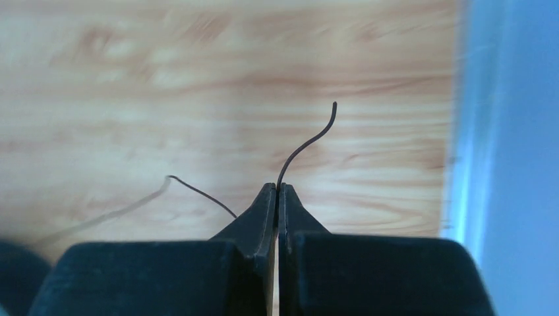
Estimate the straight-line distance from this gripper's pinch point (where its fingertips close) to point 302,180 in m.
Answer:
0.150

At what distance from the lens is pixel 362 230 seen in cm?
30.1

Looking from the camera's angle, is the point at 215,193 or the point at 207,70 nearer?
the point at 207,70

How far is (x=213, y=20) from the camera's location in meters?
0.274

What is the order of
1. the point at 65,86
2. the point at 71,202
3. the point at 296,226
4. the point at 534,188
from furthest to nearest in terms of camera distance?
the point at 71,202 → the point at 65,86 → the point at 534,188 → the point at 296,226

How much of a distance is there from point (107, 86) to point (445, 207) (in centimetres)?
37.4

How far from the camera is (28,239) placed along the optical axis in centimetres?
33.1

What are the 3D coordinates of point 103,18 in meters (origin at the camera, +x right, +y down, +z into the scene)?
(-0.174, -0.138, 0.281)

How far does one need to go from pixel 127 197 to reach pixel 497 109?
402 mm

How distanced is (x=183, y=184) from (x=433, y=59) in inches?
11.05

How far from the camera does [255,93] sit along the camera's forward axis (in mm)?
283

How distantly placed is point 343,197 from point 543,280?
197mm

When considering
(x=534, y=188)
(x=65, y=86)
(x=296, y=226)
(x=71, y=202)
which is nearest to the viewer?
(x=296, y=226)

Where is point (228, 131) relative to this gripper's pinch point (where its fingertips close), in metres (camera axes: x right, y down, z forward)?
(-0.044, -0.044, 0.143)

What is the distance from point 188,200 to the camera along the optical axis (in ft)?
1.012

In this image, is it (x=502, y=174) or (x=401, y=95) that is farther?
(x=502, y=174)

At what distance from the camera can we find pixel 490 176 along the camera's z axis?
0.982ft

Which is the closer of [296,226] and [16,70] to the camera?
[296,226]

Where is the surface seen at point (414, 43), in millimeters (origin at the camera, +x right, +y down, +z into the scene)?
(131, -106, 265)

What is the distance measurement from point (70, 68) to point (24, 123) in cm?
8.4

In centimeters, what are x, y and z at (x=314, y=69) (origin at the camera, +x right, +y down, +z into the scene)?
(3.7, -8.5, 27.5)

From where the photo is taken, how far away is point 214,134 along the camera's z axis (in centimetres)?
29.4

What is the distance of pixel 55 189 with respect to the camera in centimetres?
31.7

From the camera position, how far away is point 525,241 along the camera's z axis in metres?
0.279

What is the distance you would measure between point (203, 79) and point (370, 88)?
0.545 feet

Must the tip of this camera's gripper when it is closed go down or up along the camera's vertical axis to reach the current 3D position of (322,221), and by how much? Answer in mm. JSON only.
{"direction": "down", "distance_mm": 52}

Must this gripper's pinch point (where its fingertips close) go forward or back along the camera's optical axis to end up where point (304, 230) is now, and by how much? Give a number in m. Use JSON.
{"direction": "back", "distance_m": 0.065}
